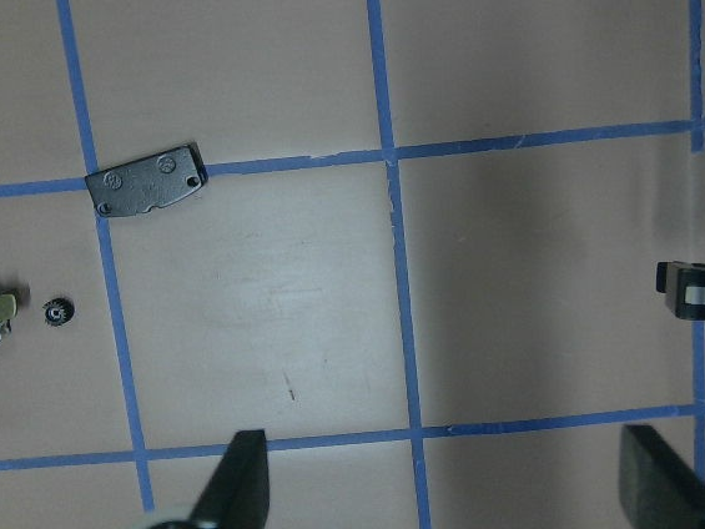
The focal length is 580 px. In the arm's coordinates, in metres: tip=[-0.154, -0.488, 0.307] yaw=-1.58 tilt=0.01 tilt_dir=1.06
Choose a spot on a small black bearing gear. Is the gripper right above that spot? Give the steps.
Small black bearing gear: at (60, 310)
Going straight down, the gripper lands at: (416, 260)
Gap right in the image ≈ -0.294 m
Gap up in the image ≈ -0.035 m
Image right, in the arm's axes = (cos(yaw), sin(yaw)) = (cos(-1.58), sin(-1.58)) = (-0.009, -1.000)
Image up, in the arm's axes = (-sin(yaw), cos(yaw)) = (1.000, -0.009)
Move = gap right × image right + gap up × image up = -0.294 × (-0.009, -1.000) + (-0.035) × (1.000, -0.009) = (-0.032, 0.294) m
Target = tip + move = (-0.154, -0.488) + (-0.032, 0.294) = (-0.186, -0.194) m
Distance to move = √((-0.032)² + 0.294²) = 0.296 m
Lined up (within 0.02 m)? 0.296 ≥ 0.02, so no
